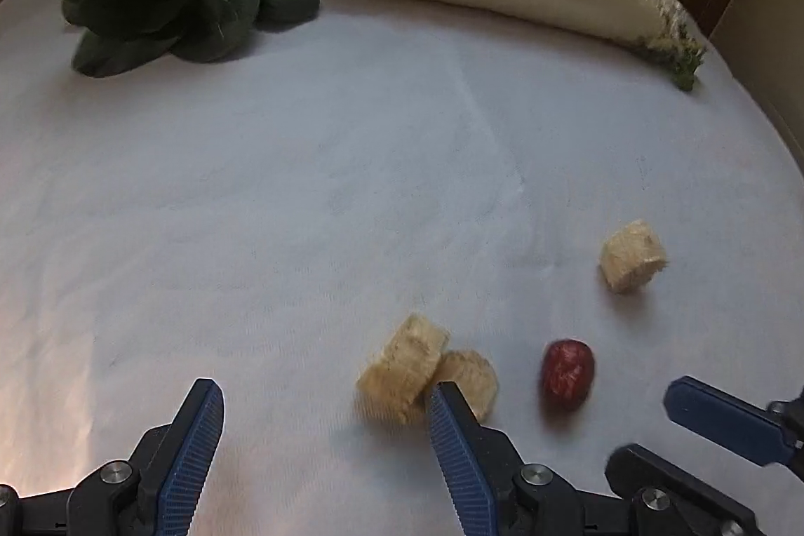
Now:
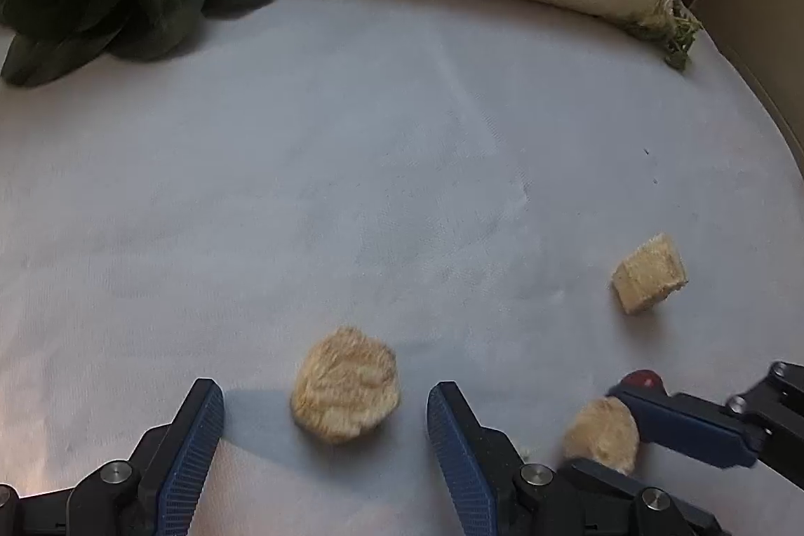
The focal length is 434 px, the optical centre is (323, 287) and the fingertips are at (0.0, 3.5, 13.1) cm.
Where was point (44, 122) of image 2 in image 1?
[112, 107]
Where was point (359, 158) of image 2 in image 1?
[382, 150]
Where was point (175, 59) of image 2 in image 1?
[229, 62]
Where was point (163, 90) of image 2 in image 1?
[218, 87]
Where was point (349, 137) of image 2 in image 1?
[375, 133]
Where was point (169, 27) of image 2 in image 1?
[225, 35]
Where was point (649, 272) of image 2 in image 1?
[629, 249]
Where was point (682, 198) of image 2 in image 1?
[673, 200]
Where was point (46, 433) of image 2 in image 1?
[94, 350]
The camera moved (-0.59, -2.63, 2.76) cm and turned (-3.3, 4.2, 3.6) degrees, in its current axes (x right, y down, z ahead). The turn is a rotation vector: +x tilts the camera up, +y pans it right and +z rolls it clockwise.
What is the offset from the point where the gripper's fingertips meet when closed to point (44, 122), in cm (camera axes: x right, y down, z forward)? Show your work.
Match in image 1: (112, 107)
Lens distortion: too large to triangulate
Depth ≈ 15.9 cm
Right of the camera ≈ -12.9 cm
Down from the camera ≈ -7.6 cm
Offset = (right, down, depth) - fingertips = (-12.9, -7.6, 15.9) - (0.0, 3.5, 13.1) = (-12.9, -11.1, 2.8) cm
Would the fingertips close on that exact spot? no
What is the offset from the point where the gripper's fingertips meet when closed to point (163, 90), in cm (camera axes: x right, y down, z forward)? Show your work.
Match in image 1: (218, 87)
Lens distortion: noticeable, but triangulation still works here
With the camera's turn undone = (218, 87) rotated by (3.3, -4.2, -3.6) degrees = (166, 59)
Disparity in y = 59 - 90 = -31 px
Pixels from centre = 59 - 287 = -228 px
Depth = (focal length × move down - pixels from centre × move ahead) / disparity = (434 × (-2.63) - (-228) × 2.76) / (-31) = (-1141.42 - (-629.28)) / (-31) = -512.14 / (-31) = 16.5 cm
Right of the camera ≈ -6.9 cm
Down from the camera ≈ -8.6 cm
Offset = (right, down, depth) - fingertips = (-6.9, -8.6, 16.5) - (0.0, 3.5, 13.1) = (-6.9, -12.1, 3.4) cm
Would the fingertips close on that exact spot? no
